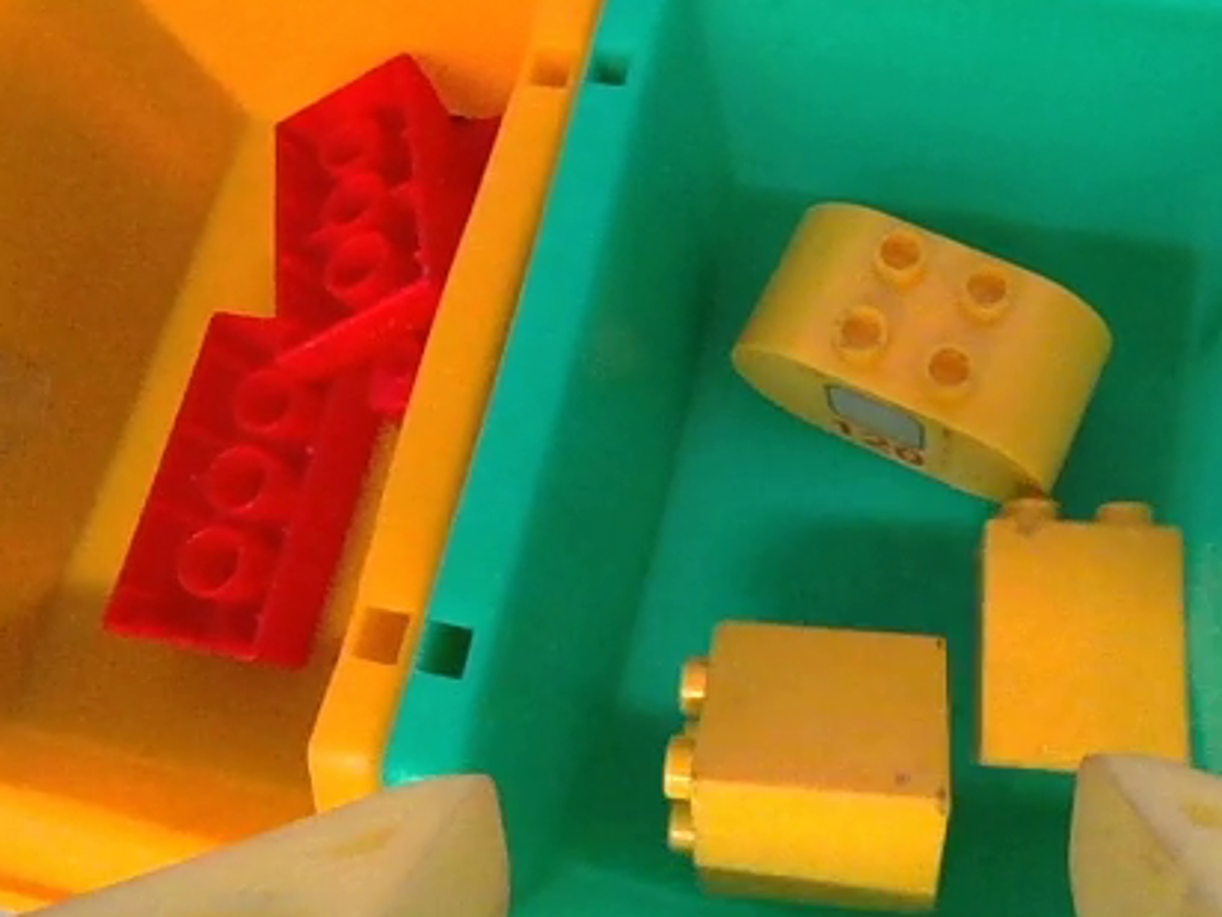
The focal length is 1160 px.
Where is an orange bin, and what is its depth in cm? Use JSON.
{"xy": [40, 209], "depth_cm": 21.7}
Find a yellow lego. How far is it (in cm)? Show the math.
Position in the image: (917, 348)
Edge pixels: (772, 282), (1079, 417)
Size in pixels = sqrt((1079 - 772)^2 + (417 - 282)^2) = 335 px
True size: about 5.9 cm
Depth = focal length * true size / size in pixels = 1160 * 5.9 / 335 = 20.4 cm
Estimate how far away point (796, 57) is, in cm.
20.1
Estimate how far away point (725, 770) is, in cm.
17.9
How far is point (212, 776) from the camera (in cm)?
21.7
